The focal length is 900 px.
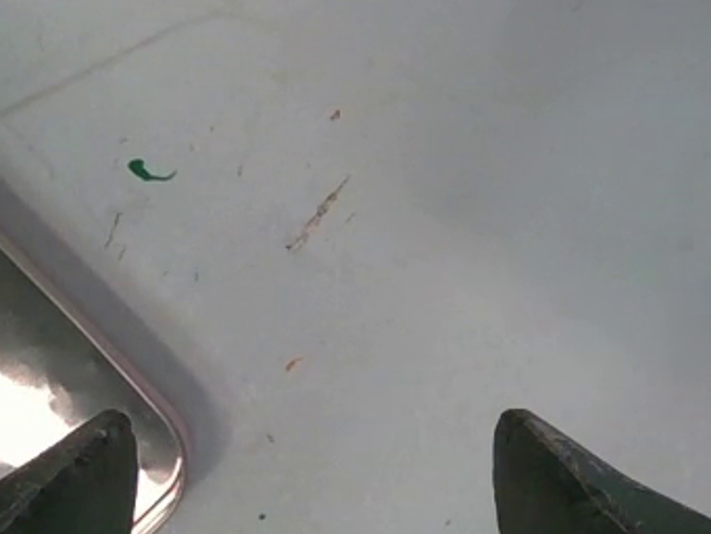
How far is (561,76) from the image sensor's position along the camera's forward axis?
223mm

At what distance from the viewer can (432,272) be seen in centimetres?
23.1

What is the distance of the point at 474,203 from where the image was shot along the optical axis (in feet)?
0.748

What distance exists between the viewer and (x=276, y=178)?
23.2cm

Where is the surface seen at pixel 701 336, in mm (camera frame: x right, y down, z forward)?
(86, 18, 227)

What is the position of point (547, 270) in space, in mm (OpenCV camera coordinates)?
(48, 1, 228)

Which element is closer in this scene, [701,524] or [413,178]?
[701,524]

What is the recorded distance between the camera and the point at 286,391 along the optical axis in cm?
23.8

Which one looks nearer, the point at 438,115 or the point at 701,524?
the point at 701,524

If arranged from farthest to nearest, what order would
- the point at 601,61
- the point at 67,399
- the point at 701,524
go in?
the point at 67,399 > the point at 601,61 > the point at 701,524

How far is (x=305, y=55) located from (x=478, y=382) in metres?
0.094

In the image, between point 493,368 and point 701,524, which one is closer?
point 701,524

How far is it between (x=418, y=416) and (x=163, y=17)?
12.2 cm

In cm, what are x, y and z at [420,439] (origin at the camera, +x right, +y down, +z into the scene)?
(1.7, 4.6, 23.7)

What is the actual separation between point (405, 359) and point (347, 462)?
0.032 metres

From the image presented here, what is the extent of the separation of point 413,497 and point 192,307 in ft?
0.256

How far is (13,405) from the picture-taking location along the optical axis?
0.246m

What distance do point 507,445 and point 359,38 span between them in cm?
12.4

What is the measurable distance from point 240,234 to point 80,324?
0.168ft

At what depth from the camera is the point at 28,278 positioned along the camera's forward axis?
24.1 centimetres

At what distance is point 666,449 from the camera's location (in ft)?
0.760

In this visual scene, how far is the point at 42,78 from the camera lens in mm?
235

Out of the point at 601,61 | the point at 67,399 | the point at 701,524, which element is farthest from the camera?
the point at 67,399
